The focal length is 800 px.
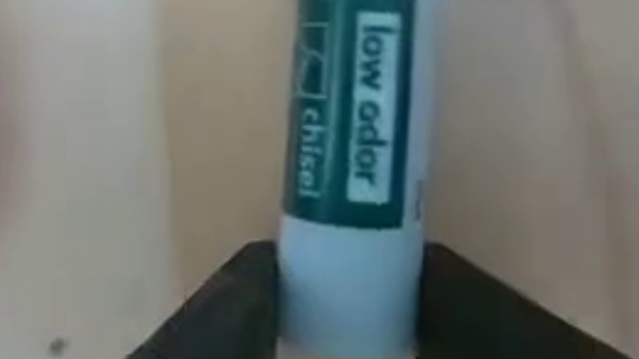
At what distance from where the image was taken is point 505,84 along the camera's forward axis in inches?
4.25

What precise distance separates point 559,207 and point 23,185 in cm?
7.3

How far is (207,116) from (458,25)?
0.116 feet

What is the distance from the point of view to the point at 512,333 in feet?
0.260

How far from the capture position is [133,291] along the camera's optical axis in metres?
0.108

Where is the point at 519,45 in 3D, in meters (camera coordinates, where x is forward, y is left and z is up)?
(0.107, -0.027, 0.018)

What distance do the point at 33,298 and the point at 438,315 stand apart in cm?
5.5

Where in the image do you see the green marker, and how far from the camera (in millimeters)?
(360, 11), 87 millimeters

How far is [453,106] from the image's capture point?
108 mm

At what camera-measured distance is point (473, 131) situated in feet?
0.356

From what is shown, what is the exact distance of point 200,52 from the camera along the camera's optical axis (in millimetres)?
104

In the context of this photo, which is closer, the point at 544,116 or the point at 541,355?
the point at 541,355

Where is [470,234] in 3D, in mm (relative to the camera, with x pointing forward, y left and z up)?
(111, -20, -7)

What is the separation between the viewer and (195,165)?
106 millimetres

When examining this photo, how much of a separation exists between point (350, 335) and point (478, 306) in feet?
0.050

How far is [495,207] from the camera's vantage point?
4.35 inches

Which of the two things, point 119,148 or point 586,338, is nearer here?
point 586,338
